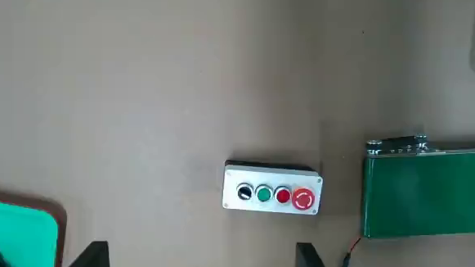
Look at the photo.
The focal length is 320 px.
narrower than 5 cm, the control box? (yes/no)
No.

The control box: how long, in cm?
Approximately 17.4 cm.

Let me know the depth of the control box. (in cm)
Approximately 54.9 cm.

